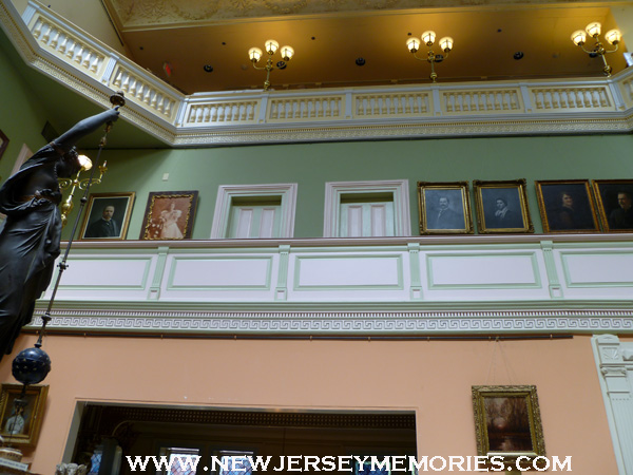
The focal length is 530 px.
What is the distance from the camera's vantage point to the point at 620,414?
6008mm

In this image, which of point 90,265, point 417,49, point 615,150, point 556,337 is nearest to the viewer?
point 556,337

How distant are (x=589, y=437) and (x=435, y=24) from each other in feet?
36.5

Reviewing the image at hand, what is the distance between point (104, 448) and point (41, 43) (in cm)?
715

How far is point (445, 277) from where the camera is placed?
7238 mm

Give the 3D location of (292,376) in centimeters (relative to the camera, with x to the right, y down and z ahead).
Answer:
(-30, 178, 681)

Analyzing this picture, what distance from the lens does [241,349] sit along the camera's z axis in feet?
23.2

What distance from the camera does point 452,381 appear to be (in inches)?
257

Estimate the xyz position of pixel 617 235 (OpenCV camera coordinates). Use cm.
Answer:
(405, -2, 716)

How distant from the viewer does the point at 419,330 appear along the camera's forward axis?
6848 millimetres

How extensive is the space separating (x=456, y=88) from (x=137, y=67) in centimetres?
626

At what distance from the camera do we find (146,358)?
281 inches

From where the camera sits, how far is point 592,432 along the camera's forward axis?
5984 mm

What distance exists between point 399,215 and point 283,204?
2.11 metres

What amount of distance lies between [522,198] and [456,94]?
2669 mm

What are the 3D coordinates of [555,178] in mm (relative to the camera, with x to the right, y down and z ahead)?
(4207, -1031, 9367)

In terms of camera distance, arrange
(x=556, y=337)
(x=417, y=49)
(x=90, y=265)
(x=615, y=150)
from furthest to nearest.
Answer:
(x=417, y=49) → (x=615, y=150) → (x=90, y=265) → (x=556, y=337)

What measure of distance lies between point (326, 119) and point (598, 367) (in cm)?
644

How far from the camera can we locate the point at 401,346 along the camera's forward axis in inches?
269

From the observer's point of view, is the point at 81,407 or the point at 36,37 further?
the point at 36,37

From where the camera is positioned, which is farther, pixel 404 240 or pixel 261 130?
pixel 261 130

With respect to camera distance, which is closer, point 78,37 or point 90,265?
point 90,265

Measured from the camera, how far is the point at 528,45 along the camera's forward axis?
14180mm
